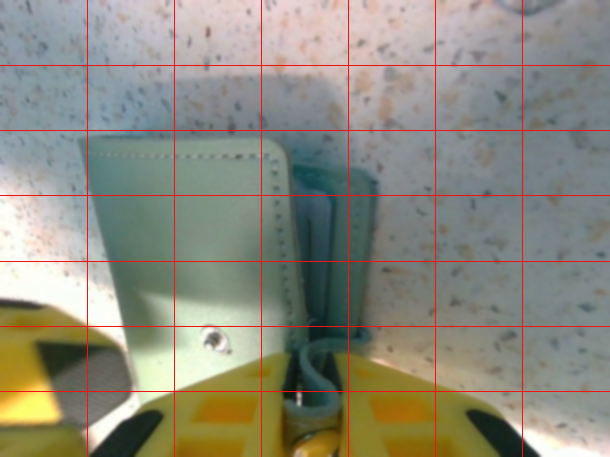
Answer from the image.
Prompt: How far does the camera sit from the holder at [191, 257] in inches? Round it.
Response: Roughly 4 in

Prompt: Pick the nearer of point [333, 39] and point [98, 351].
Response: Point [333, 39]

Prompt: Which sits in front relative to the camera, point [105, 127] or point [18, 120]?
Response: Point [105, 127]

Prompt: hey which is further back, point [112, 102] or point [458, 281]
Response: Point [112, 102]

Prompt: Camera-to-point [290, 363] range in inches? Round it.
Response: Roughly 3 in

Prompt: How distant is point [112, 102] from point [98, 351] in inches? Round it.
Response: Roughly 3 in

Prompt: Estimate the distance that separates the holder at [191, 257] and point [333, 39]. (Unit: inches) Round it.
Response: Roughly 2 in

